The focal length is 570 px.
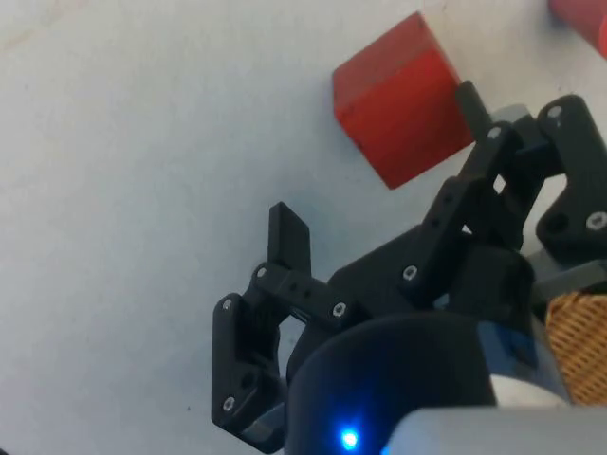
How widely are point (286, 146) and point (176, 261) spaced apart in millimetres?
108

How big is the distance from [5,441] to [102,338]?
0.168 metres

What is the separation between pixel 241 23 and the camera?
0.894ft

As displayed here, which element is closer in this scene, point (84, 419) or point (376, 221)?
point (376, 221)

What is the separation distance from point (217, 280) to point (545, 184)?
0.669 feet

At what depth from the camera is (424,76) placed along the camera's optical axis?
22.5cm

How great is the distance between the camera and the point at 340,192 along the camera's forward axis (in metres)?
0.328

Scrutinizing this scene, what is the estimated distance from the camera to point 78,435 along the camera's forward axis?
47.8 centimetres

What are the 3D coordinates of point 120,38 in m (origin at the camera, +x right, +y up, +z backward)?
(-0.088, 0.096, -0.279)

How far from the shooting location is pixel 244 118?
30.2 centimetres

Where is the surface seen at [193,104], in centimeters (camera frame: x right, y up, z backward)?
(-5.8, 6.9, -29.8)

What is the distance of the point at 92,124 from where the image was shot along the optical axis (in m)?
0.307

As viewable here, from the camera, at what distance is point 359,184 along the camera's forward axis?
324mm

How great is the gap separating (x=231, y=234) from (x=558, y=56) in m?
0.198

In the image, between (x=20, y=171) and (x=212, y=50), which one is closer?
(x=212, y=50)

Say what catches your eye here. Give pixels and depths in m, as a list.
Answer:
- cube [402,100]: 0.233 m
- cylinder [580,17]: 0.229 m

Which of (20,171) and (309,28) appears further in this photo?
(20,171)

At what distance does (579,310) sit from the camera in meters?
0.360
